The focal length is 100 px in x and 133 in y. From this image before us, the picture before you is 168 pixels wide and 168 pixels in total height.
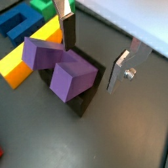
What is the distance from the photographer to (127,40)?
0.303m

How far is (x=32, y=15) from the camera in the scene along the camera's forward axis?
0.980 ft

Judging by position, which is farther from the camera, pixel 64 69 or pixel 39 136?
pixel 39 136

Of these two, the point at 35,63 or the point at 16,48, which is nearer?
the point at 35,63

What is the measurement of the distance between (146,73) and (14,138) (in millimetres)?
309

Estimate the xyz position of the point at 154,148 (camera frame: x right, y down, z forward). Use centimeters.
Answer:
(12.9, 8.6, 18.2)

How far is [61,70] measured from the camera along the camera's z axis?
13.6 cm

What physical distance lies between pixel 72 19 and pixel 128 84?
16.7cm

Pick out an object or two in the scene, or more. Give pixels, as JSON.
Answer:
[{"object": "fixture", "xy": [84, 103]}]

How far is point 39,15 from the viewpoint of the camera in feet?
0.976

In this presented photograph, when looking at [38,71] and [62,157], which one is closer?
[62,157]

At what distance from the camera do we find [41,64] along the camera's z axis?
0.173m

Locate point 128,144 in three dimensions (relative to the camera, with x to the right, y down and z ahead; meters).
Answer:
(0.084, 0.082, 0.185)

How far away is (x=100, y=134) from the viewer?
19.2 centimetres

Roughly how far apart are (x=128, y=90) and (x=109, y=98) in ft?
0.160

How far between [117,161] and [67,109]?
11.6cm

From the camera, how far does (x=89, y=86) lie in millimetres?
209

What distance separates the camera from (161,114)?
209 mm
